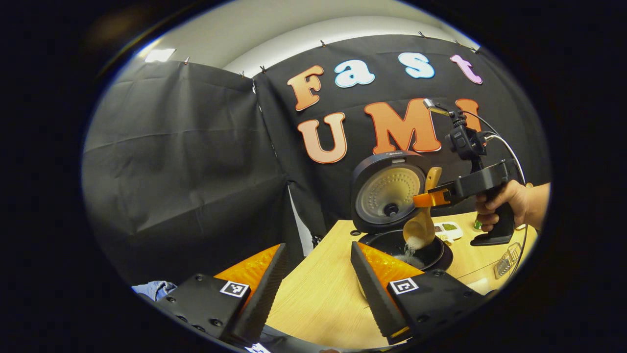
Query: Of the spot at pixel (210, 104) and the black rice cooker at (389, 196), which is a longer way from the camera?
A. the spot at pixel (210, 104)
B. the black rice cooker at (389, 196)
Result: A
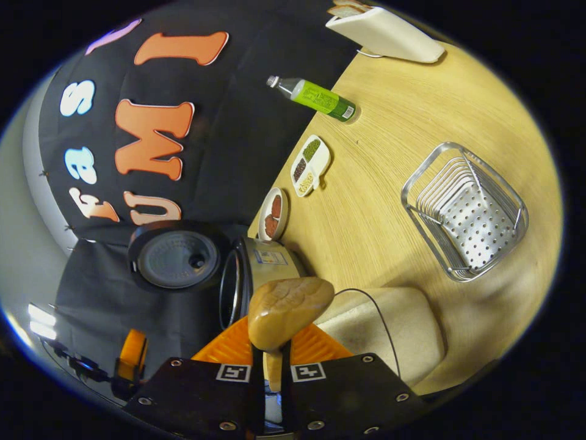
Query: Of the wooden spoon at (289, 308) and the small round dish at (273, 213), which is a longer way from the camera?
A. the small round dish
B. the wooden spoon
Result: A
